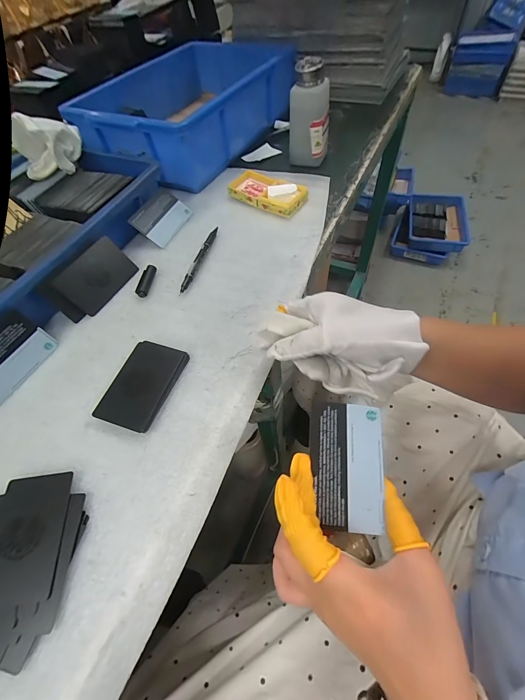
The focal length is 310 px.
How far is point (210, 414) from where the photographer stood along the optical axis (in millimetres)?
286

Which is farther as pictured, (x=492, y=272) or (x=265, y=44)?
(x=492, y=272)

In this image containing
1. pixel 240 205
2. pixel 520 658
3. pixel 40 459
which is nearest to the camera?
pixel 520 658

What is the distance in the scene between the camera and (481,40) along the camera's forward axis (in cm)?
184.4

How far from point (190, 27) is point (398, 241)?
108.0cm

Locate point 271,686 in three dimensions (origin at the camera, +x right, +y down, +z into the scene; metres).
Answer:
(0.008, 0.321, 0.296)

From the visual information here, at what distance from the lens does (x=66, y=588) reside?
22.0 centimetres

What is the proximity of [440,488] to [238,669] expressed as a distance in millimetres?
291

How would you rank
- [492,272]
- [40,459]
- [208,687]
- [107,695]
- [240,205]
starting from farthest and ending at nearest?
[492,272], [240,205], [208,687], [40,459], [107,695]

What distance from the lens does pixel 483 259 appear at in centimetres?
134.2

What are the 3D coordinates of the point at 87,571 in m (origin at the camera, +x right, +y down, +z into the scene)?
(-0.127, 0.161, 0.225)

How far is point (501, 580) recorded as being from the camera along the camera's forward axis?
0.208 metres

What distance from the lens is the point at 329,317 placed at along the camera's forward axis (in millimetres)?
251

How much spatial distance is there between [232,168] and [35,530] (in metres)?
0.531

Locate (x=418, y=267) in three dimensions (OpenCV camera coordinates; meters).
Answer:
(0.687, -0.362, 1.361)

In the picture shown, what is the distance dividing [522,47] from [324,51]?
220.2 centimetres

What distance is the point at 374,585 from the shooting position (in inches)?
6.34

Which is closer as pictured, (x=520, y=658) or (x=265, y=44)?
(x=520, y=658)

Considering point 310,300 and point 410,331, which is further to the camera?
point 310,300

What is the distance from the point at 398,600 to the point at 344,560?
0.030 metres

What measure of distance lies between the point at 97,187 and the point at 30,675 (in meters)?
0.472

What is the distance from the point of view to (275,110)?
0.566 metres

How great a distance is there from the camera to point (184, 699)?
0.302 meters
